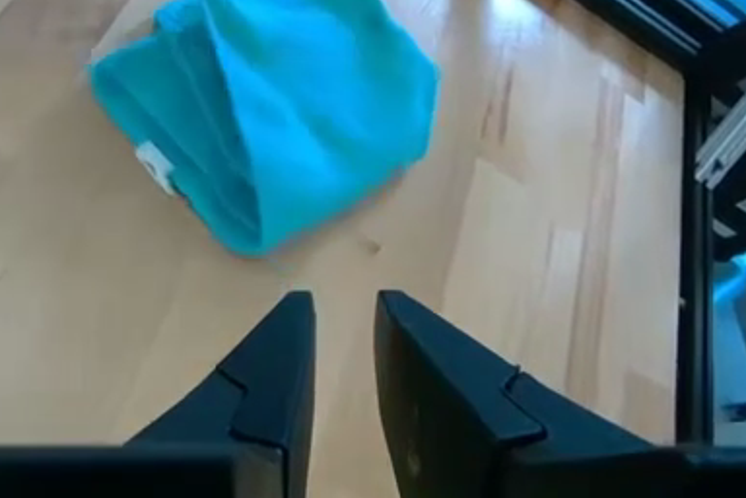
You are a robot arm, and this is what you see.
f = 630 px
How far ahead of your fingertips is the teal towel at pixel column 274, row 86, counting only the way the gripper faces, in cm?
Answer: 25
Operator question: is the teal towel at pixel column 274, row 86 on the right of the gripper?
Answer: No
